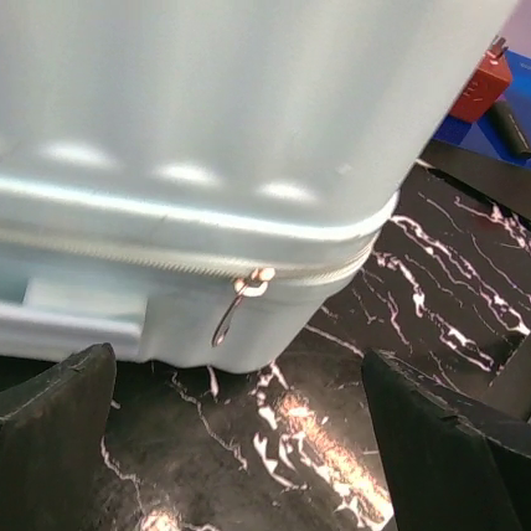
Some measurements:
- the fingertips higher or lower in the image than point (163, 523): higher
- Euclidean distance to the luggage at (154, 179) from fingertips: 6 cm
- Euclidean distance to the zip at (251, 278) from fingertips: 4 cm
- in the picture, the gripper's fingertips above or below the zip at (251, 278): below
